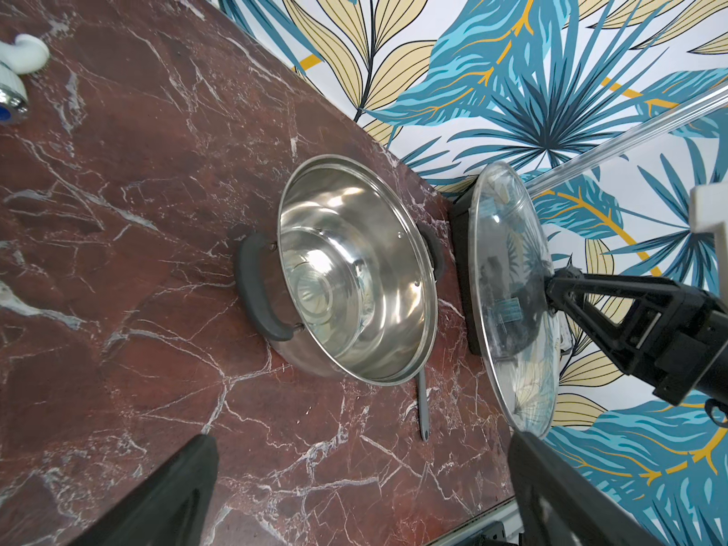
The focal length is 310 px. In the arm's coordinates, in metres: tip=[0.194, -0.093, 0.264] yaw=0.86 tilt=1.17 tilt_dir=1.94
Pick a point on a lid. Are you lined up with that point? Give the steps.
Lid: at (510, 258)
Going straight down, the gripper lands at: (133, 444)
Offset right in the image ~ 0.226 m
Offset up in the image ~ 0.156 m
Image right, in the arm's axes = (cos(yaw), sin(yaw)) = (cos(0.86), sin(0.86)) = (0.652, 0.758)
Image up, in the arm's axes = (-sin(yaw), cos(yaw)) = (-0.758, 0.652)
Move = offset right * image right + offset up * image up = 0.226 * (0.652, 0.758) + 0.156 * (-0.758, 0.652) = (0.029, 0.273) m
New position = tip + move = (0.194, -0.093) + (0.029, 0.273) = (0.223, 0.180) m
Distance to move = sqrt(0.029**2 + 0.273**2) = 0.275 m
Lined up (within 0.02 m)? 0.275 >= 0.02, so no
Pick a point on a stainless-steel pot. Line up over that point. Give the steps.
Stainless-steel pot: at (337, 285)
Going straight down, the gripper lands at: (133, 444)
Offset right in the image ~ 0.207 m
Offset up in the image ~ 0.199 m
Image right, in the arm's axes = (cos(yaw), sin(yaw)) = (cos(0.86), sin(0.86)) = (0.652, 0.758)
Image up, in the arm's axes = (-sin(yaw), cos(yaw)) = (-0.758, 0.652)
Move = offset right * image right + offset up * image up = 0.207 * (0.652, 0.758) + 0.199 * (-0.758, 0.652) = (-0.016, 0.287) m
New position = tip + move = (0.194, -0.093) + (-0.016, 0.287) = (0.178, 0.194) m
Distance to move = sqrt((-0.016)**2 + 0.287**2) = 0.287 m
Lined up to begin with (within 0.02 m)? 0.287 >= 0.02, so no
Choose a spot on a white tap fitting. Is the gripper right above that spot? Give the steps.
White tap fitting: at (15, 58)
Going straight down, the gripper lands at: (133, 444)
Offset right in the image ~ -0.165 m
Offset up in the image ~ 0.265 m
Image right, in the arm's axes = (cos(yaw), sin(yaw)) = (cos(0.86), sin(0.86)) = (0.652, 0.758)
Image up, in the arm's axes = (-sin(yaw), cos(yaw)) = (-0.758, 0.652)
Move = offset right * image right + offset up * image up = -0.165 * (0.652, 0.758) + 0.265 * (-0.758, 0.652) = (-0.308, 0.048) m
New position = tip + move = (0.194, -0.093) + (-0.308, 0.048) = (-0.114, -0.045) m
Distance to move = sqrt((-0.308)**2 + 0.048**2) = 0.312 m
Lined up (within 0.02 m)? 0.312 >= 0.02, so no
